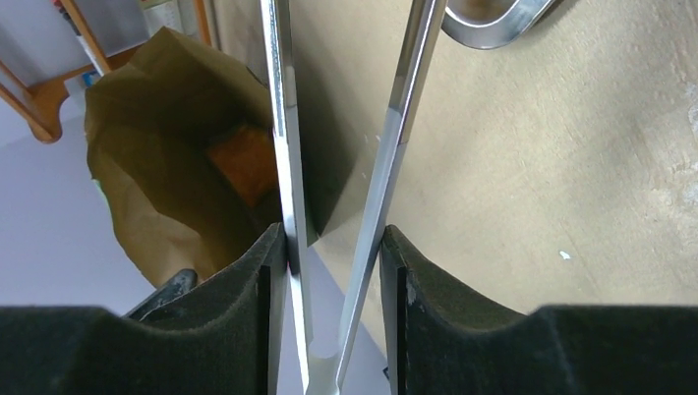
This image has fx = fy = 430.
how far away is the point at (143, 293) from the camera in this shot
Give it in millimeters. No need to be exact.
748 millimetres.

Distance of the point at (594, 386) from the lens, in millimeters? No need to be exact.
32 millimetres.

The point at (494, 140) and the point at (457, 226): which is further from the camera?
The point at (457, 226).

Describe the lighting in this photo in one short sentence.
The lighting is soft and rather dim, with the inside of the brown bag in shadow.

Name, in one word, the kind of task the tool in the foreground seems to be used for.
Gripping

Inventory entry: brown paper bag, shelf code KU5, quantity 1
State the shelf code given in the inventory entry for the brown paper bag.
Shelf code KU5

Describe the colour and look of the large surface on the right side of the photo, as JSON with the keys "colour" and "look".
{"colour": "beige", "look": "speckled"}

